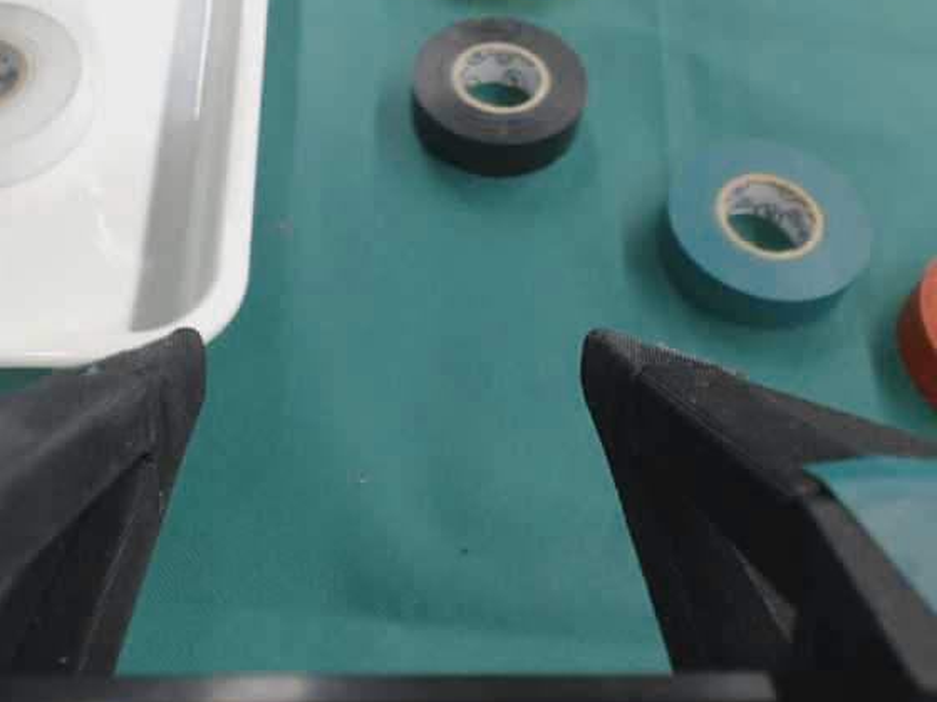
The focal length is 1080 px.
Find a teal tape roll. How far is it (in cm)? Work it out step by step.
Pixel: (766, 242)
Edge pixels: (668, 220), (870, 249)
Size in pixels = √((870 - 668)² + (249 - 220)²) = 204 px
Physical size ≈ 6.9 cm
Distance from the camera = focal length × physical size / size in pixels = 1080 × 6.9 / 204 = 36.5 cm
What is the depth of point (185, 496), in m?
0.33
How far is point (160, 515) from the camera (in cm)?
14.6
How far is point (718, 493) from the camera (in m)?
0.12
